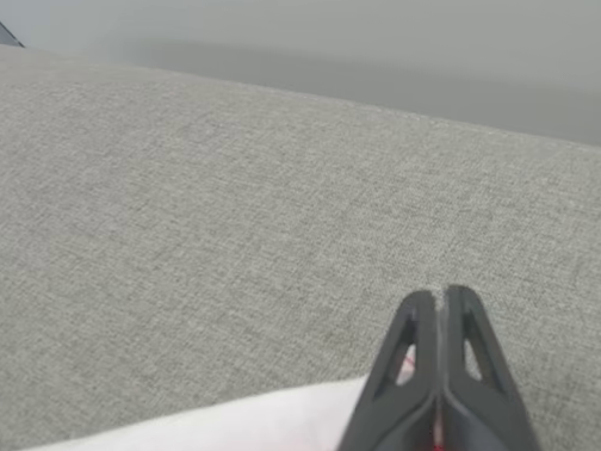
Question: Could you estimate how far pixel (577,332) is from the camera?
Answer: Somewhere near 5.6 inches.

Question: How far are pixel (450,272) and pixel (94,402) from each other?
Answer: Estimated: 4.9 inches.

Question: From this vantage point, how far off is pixel (390,236)?
Answer: 7.9 inches.

Question: Pixel (445,257) — depth?
Answer: Looks like 7.1 inches.

Question: In this picture, how far from the camera is pixel (450,272)?
Answer: Approximately 7.0 inches.

Question: Let me know the depth of pixel (600,446).
Answer: Somewhere near 4.9 inches.

Question: Pixel (571,313) is it farther from camera than pixel (94,402)? (yes/no)
Answer: No

